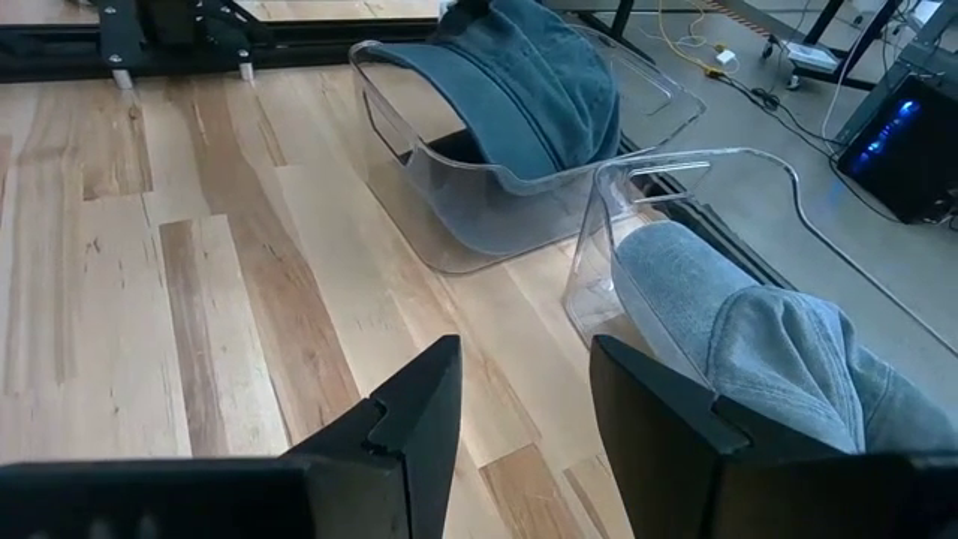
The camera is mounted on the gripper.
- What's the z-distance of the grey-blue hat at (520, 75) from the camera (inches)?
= 13.9
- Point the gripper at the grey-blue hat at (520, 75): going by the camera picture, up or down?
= up
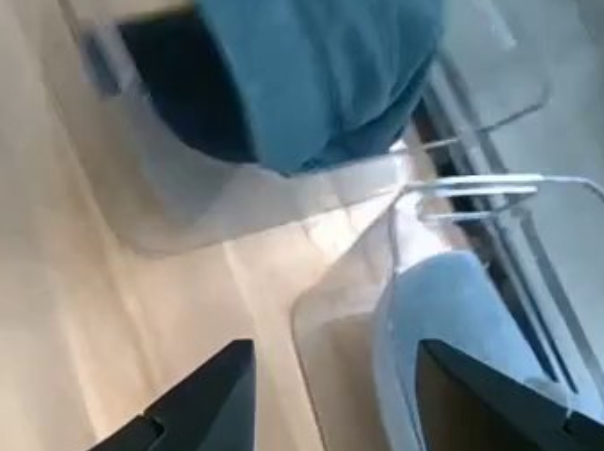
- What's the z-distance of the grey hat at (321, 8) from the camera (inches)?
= 10.4
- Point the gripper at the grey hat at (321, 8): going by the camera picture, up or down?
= up
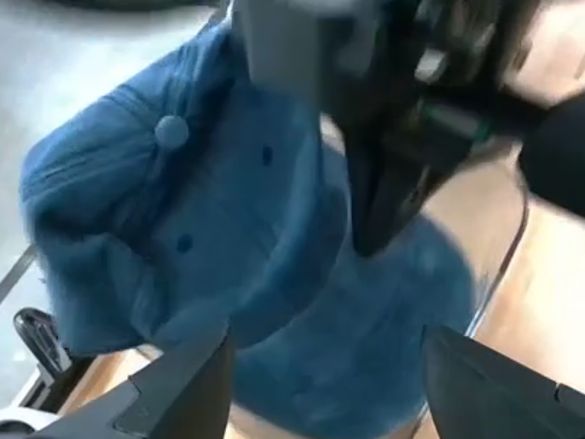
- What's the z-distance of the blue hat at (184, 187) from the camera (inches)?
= 9.8
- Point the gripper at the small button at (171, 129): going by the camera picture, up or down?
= up
